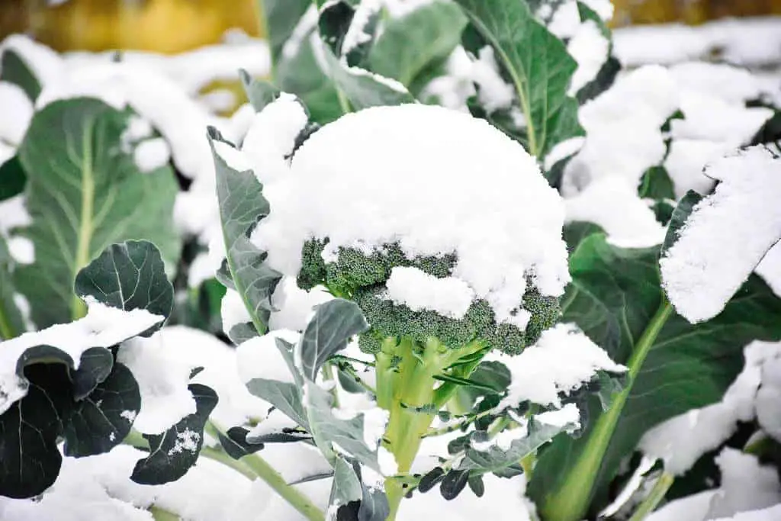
The depth at the spot at pixel 273,366 is 57.6 centimetres.
The picture puts the snow cap on broccoli head at a depth of 52.9 centimetres.
The straight-line distance between the snow cap on broccoli head at 421,226 and the broccoli floret at 408,321 is 5.0 centimetres.
The picture puts the broccoli floret at 408,321 at a depth of 53.0 centimetres.
In camera coordinates, the spot at pixel 274,203 has a depth of 58.5 centimetres.
Taking depth into account, the spot at pixel 699,217 and the spot at pixel 273,366 are 25.9 centimetres apart.
The spot at pixel 699,217 lies at roughly 59.2 centimetres from the camera.
